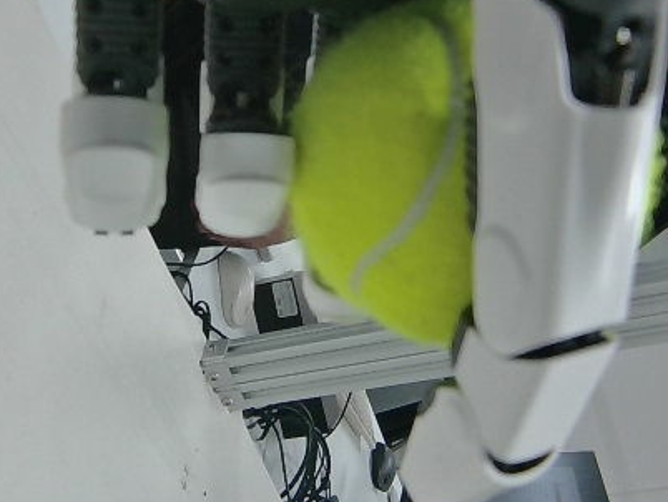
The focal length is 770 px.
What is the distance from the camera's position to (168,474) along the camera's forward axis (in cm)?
61.0

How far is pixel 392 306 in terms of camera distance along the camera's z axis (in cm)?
12.4

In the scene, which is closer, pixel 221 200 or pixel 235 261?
pixel 221 200

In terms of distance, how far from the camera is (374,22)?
4.40 inches

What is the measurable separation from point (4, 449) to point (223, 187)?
36.2 centimetres

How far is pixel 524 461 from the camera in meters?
0.117

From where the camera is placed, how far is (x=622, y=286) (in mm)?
95

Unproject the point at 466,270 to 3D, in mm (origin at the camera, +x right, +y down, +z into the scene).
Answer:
(19, 3, 116)

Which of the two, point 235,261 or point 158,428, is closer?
point 158,428

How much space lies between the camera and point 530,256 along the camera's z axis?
92mm

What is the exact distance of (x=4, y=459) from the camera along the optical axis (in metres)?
0.429

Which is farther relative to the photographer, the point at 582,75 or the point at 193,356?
the point at 193,356

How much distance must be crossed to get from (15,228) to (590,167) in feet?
1.505

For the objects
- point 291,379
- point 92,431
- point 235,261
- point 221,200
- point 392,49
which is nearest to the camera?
point 392,49

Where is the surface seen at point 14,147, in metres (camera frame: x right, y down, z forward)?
(-0.214, -0.069, 0.495)

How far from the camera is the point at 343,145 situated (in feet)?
0.385

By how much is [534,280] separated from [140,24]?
0.251ft

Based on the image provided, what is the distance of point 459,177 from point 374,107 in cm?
1.6

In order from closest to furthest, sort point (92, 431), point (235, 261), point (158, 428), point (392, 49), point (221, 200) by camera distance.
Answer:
point (392, 49) < point (221, 200) < point (92, 431) < point (158, 428) < point (235, 261)

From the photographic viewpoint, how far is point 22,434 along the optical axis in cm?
45.0

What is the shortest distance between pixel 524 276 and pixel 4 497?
0.412 m

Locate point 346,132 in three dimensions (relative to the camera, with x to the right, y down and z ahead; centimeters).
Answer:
(0.2, -1.8, 11.6)

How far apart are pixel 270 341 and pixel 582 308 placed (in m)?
0.615
